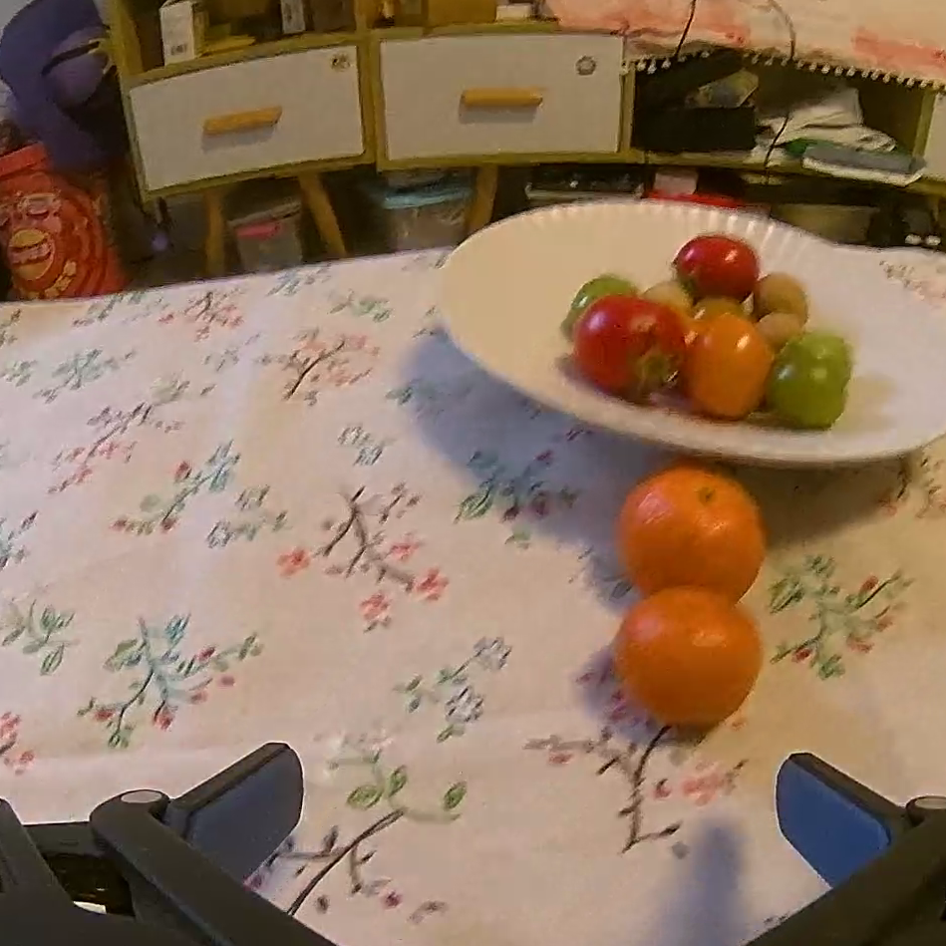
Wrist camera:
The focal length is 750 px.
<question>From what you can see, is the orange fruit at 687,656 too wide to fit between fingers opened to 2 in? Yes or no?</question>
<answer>No.</answer>
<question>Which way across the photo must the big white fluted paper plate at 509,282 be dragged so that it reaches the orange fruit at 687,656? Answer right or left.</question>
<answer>Right.</answer>
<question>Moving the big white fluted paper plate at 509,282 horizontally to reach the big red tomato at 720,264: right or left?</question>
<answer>Right.</answer>
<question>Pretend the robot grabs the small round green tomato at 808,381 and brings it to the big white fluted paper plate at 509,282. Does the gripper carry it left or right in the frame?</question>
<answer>Left.</answer>
